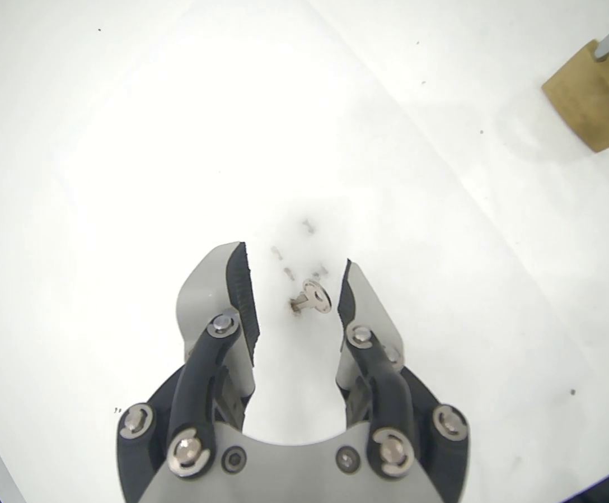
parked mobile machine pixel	no parked mobile machine in this image
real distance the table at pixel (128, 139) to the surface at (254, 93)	0.092 meters
